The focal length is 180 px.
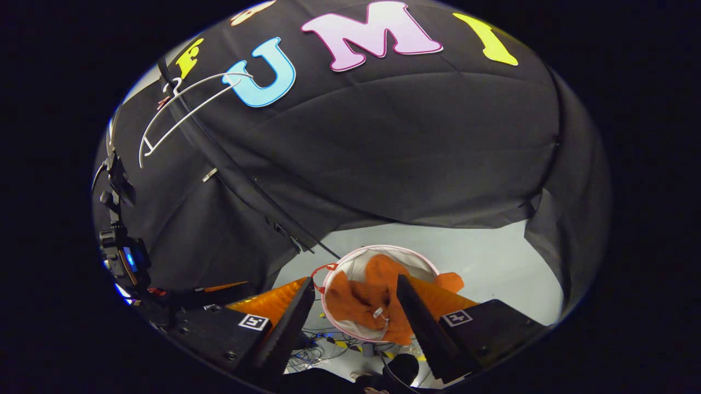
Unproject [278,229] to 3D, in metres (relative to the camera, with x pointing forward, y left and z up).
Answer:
(1.206, 0.547, -0.233)

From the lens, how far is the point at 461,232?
3.014ft

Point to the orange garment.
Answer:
[368,296]

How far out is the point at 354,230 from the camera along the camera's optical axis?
1.372 meters

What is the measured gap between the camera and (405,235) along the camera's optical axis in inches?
44.11

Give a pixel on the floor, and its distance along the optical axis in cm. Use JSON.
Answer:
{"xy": [482, 257], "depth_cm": 74.3}

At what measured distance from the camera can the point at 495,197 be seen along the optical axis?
2.062 ft

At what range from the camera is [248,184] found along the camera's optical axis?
2.867ft

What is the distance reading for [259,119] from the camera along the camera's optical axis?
1.822 ft

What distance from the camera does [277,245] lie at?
132.0 centimetres

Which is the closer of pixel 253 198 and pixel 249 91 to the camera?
pixel 249 91

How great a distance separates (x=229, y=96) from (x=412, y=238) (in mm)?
1345

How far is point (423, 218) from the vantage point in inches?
35.12

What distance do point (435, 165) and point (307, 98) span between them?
0.539m

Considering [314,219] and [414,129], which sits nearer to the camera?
[414,129]

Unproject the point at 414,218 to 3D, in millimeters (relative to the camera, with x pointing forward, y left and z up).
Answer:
(906, -343, -103)

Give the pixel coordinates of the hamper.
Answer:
(350, 257)

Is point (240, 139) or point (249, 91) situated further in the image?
point (240, 139)

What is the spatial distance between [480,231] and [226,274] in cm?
187.1

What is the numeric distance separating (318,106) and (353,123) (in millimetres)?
139
